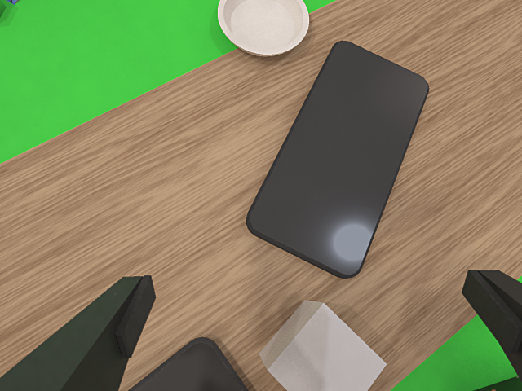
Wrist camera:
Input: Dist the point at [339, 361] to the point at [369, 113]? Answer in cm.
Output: Approximately 15.0 centimeters
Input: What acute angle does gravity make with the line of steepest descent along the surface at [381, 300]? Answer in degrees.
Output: Approximately 90°
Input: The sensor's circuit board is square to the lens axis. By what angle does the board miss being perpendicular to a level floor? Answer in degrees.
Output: Approximately 74°
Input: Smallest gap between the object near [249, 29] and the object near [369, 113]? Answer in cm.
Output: Approximately 2.0 centimeters
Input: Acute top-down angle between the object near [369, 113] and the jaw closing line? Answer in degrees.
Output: Approximately 63°
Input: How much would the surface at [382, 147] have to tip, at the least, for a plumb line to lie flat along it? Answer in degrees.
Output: Approximately 90°
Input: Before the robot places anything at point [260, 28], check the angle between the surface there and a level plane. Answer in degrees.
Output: Approximately 0°
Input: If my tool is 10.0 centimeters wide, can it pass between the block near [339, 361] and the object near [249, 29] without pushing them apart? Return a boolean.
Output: True
